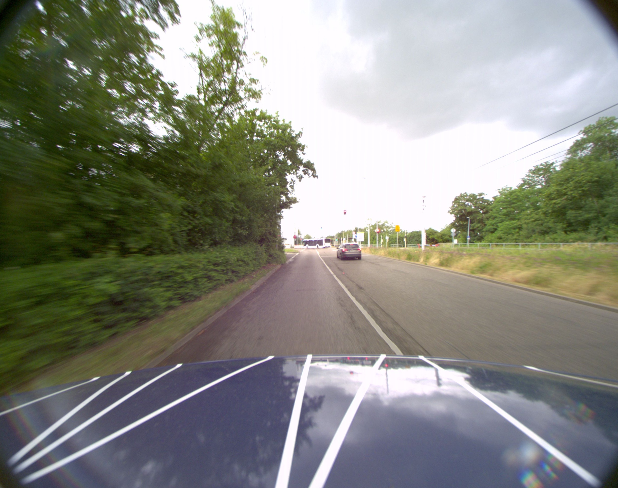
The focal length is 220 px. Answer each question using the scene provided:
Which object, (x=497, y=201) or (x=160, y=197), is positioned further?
(x=497, y=201)

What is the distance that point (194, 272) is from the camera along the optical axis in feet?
18.1

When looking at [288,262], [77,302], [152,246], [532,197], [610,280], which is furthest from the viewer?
[532,197]

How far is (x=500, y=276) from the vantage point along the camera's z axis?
7820mm

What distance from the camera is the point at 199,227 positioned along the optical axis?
666cm

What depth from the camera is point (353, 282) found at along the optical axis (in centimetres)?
905

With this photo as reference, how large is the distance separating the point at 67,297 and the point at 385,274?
10.6m

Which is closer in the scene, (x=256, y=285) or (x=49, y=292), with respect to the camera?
(x=49, y=292)

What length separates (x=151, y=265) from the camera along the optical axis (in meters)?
4.51

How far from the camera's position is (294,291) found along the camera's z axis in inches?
300

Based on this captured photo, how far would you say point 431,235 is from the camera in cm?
6025

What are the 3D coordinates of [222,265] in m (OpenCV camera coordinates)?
(-2.89, 0.61, 7.18)

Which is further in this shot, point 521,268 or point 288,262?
point 288,262

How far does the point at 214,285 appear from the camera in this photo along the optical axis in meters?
6.60

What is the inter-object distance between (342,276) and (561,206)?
3279 centimetres

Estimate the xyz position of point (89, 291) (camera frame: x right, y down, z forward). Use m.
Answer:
(-3.03, 0.62, 2.98)

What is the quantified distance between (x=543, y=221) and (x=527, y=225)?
310 centimetres

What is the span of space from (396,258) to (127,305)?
1847 cm

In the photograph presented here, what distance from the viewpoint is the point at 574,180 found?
24.8m

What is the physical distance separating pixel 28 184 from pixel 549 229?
45.2m

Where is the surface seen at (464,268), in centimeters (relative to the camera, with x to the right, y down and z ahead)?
(704, 100, 992)

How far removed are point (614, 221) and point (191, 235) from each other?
39.5 metres

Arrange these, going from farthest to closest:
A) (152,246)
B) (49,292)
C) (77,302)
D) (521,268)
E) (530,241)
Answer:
(530,241)
(521,268)
(152,246)
(77,302)
(49,292)
